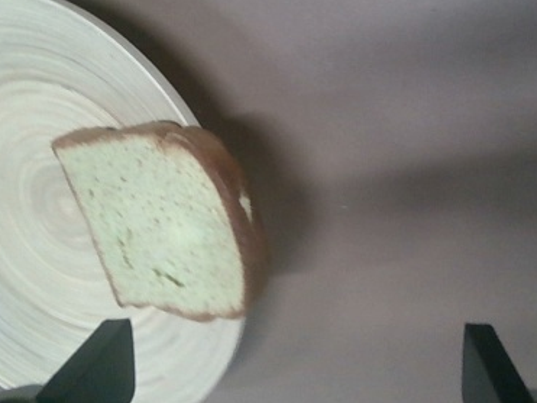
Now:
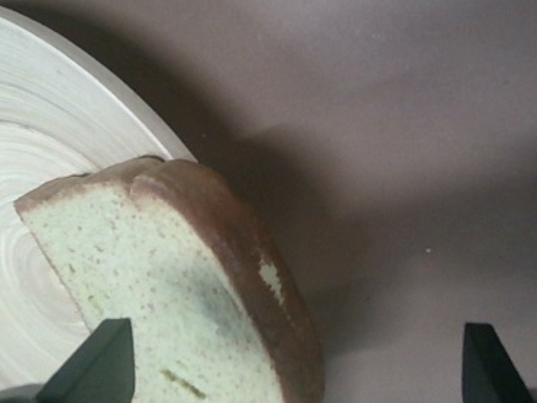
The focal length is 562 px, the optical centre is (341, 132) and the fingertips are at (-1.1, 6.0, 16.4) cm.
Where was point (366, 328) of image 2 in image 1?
[297, 258]
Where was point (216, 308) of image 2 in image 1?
[207, 221]
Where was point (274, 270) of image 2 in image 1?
[248, 201]
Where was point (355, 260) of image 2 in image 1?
[296, 209]
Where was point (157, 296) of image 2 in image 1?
[163, 213]
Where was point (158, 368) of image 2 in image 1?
[151, 267]
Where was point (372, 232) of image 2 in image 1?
[310, 192]
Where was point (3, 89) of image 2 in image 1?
[58, 59]
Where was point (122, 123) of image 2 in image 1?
[152, 96]
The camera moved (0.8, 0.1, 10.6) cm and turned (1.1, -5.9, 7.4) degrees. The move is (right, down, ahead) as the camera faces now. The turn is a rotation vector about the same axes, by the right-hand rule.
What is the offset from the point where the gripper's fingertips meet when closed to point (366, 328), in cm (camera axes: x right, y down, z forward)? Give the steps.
In image 1: (297, 258)
Lens distortion: small
Without the rotation = (297, 258) rotated by (-1.1, 5.9, -7.4) degrees = (372, 270)
Disparity in y = 270 - 328 = -58 px
Pixels from centre = 270 - 132 = 138 px
Depth = (focal length * move down - pixels from centre * move ahead) / disparity = (562 * 0.1 - 138 * 10.6) / (-58) = (56.2 - 1462.8) / (-58) = -1406.6 / (-58) = 24.3 cm
Right of the camera = (x - centre x) * depth / focal length = (366 - 341) * 24.3 / 562 = 1.1 cm
Down from the camera = (y - centre y) * depth / focal length = (328 - 132) * 24.3 / 562 = 8.5 cm
From the fingertips = (right, down, depth) - fingertips = (1.1, 8.5, 24.3) - (-1.1, 6.0, 16.4) = (2.2, 2.5, 7.9) cm
Between the fingers? no
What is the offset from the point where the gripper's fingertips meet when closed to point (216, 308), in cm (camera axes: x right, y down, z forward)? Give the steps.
In image 1: (207, 221)
Lens distortion: small
Without the rotation = (207, 221) rotated by (-1.1, 5.9, -7.4) degrees = (279, 243)
Disparity in y = 243 - 308 = -65 px
Pixels from centre = 243 - 132 = 111 px
Depth = (focal length * move down - pixels from centre * move ahead) / disparity = (562 * 0.1 - 111 * 10.6) / (-65) = (56.2 - 1176.6) / (-65) = -1120.4 / (-65) = 17.2 cm
Right of the camera = (x - centre x) * depth / focal length = (216 - 341) * 17.2 / 562 = -3.8 cm
Down from the camera = (y - centre y) * depth / focal length = (308 - 132) * 17.2 / 562 = 5.4 cm
From the fingertips = (right, down, depth) - fingertips = (-3.8, 5.4, 17.2) - (-1.1, 6.0, 16.4) = (-2.7, -0.6, 0.8) cm
Between the fingers? maybe
